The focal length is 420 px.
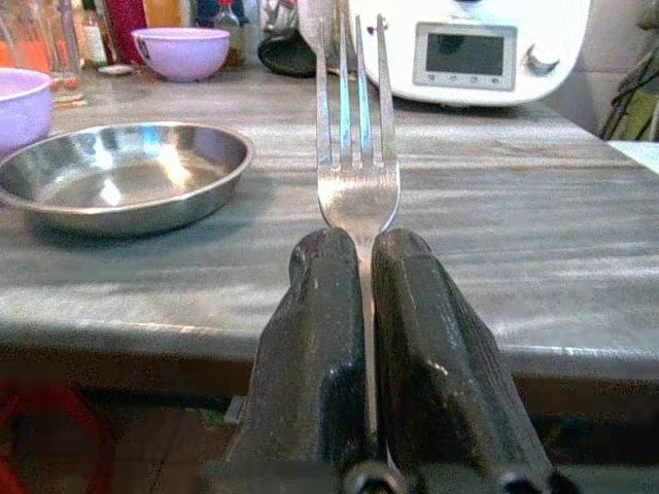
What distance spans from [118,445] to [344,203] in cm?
100.3

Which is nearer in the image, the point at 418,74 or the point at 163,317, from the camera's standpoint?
the point at 163,317

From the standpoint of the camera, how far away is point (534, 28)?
481mm

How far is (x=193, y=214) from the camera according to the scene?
0.820ft

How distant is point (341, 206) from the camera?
0.120 m

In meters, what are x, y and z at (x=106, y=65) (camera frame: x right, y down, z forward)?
(-0.358, -0.284, 0.672)

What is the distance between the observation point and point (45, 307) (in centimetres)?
19.1

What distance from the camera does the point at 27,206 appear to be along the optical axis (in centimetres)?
21.5

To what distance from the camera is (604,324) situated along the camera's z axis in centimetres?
19.2

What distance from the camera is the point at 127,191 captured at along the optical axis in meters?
0.287

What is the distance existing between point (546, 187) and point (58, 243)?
34.3 cm

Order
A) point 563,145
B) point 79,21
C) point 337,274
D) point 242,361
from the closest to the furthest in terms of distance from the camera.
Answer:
1. point 337,274
2. point 242,361
3. point 563,145
4. point 79,21

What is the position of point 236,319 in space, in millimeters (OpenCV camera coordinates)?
(-42, 35, 187)

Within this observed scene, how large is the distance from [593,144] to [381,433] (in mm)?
481

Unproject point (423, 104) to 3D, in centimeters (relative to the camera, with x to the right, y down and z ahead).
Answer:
(12.5, -18.2, 55.4)

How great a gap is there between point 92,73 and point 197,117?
12.94 inches

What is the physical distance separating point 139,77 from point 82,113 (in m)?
0.209

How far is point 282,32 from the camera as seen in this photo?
678 millimetres

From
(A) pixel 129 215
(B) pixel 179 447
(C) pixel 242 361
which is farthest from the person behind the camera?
(B) pixel 179 447

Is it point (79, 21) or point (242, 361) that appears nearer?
point (242, 361)

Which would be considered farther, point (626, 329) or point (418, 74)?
point (418, 74)

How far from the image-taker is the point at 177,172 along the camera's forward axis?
298mm
